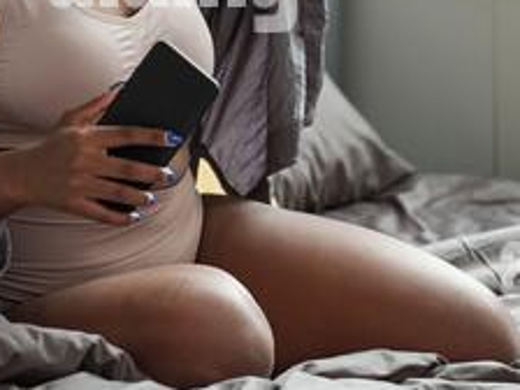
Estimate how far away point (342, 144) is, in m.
2.703
